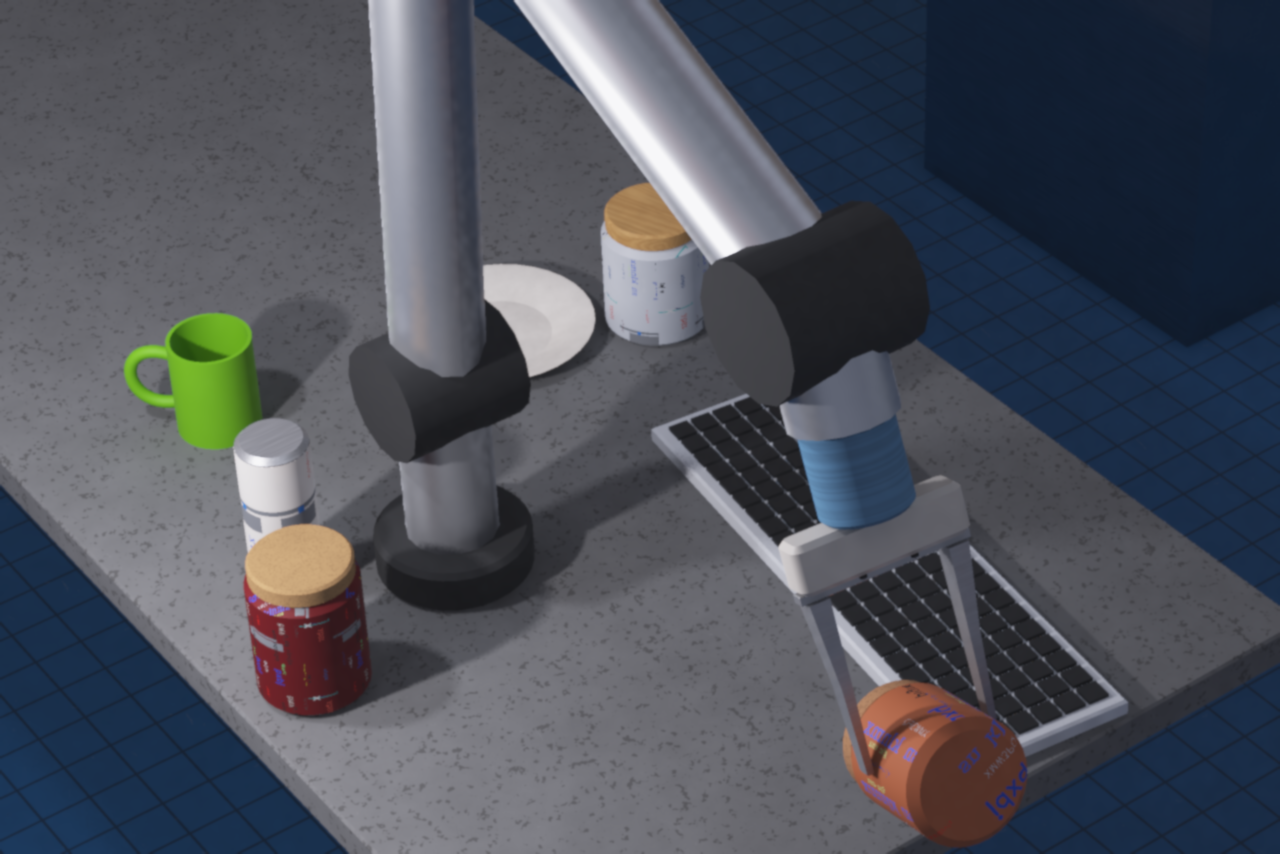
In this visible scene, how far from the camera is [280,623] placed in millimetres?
2378

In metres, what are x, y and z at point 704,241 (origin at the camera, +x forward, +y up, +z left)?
(1.985, 0.105, -0.036)

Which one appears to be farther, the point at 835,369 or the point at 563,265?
the point at 563,265

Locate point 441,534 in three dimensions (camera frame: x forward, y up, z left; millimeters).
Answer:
(2501, -76, 141)

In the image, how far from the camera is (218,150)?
299.9 centimetres

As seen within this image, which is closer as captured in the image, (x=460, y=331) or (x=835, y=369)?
(x=835, y=369)

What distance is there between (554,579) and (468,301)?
25.7 cm

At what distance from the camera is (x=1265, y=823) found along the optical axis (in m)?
3.49

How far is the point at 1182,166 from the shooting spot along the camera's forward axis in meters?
3.97

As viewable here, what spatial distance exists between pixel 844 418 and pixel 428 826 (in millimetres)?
532

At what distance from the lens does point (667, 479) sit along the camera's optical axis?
8.614 feet

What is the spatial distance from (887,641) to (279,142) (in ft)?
2.73

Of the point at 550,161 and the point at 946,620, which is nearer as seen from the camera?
the point at 946,620

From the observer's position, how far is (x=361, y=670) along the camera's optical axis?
243.1 centimetres

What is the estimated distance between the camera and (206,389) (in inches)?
103.90

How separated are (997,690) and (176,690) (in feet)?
4.89

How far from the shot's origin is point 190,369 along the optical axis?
2630 mm
